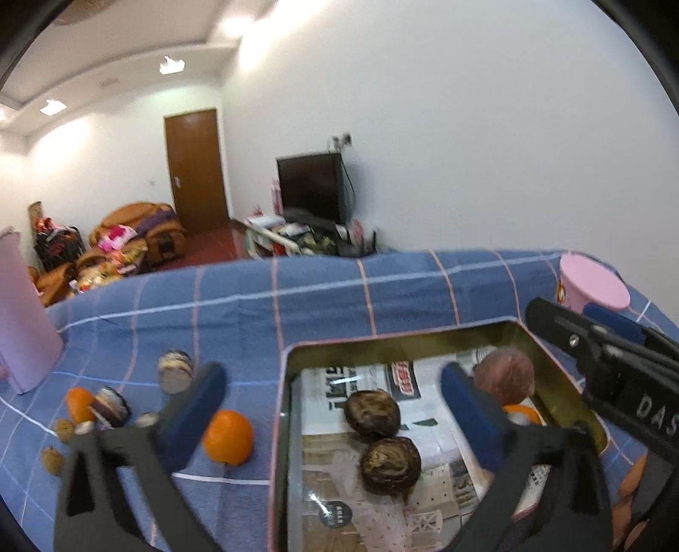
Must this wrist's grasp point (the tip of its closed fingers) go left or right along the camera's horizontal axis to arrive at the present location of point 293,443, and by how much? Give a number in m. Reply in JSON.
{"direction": "left", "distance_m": 0.026}

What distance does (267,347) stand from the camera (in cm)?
23.7

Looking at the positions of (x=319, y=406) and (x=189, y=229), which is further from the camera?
(x=189, y=229)

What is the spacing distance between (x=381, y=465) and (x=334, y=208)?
1497 mm

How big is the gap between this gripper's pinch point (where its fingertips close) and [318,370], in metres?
0.078

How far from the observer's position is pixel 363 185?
1434mm

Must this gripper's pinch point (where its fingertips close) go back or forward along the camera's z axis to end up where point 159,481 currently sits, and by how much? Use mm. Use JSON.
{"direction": "back", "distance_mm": 92}

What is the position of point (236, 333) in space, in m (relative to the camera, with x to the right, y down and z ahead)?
(-0.094, 0.042, 0.240)

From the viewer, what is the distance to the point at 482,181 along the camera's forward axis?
33.57 inches

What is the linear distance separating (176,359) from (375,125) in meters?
1.429

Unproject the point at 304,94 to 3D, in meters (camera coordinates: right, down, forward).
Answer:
(-0.206, -1.483, 1.547)

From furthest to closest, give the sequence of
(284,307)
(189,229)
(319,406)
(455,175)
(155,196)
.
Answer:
(189,229), (155,196), (455,175), (284,307), (319,406)

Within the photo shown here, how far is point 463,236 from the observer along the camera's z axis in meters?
1.026

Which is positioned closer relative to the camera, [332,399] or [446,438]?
[446,438]

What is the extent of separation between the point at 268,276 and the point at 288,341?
0.071 metres

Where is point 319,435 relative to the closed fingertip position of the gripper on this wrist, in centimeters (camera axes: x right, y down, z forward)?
(-0.8, 6.7, 3.2)

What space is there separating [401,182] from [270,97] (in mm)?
1749

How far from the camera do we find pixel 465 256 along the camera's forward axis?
0.276 metres

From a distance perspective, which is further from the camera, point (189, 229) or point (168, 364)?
point (189, 229)

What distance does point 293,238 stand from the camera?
1.632 meters

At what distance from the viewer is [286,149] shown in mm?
2015

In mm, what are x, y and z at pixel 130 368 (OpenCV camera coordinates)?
(-223, 87, 215)

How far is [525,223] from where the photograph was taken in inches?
29.73

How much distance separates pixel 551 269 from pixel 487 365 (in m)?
0.231

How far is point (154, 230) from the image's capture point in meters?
2.557

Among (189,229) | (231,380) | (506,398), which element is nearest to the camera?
(506,398)

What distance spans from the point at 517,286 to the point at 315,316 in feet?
0.790
